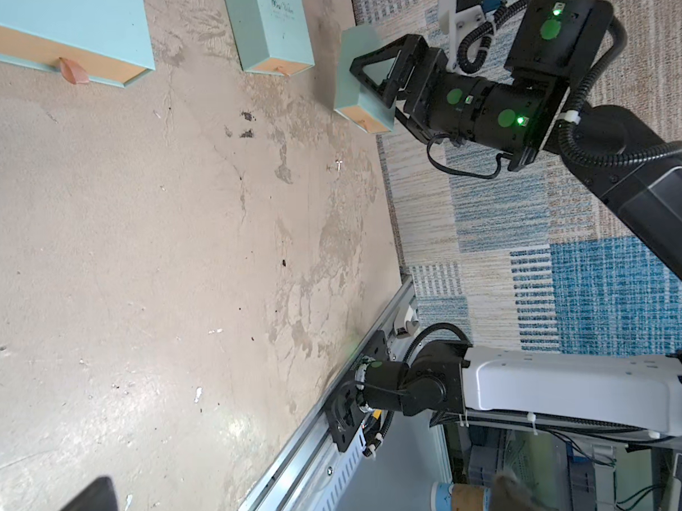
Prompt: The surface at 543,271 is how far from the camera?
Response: 66.4 centimeters

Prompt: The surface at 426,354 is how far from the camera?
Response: 47.9 centimeters

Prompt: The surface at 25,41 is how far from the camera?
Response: 17.5 centimeters

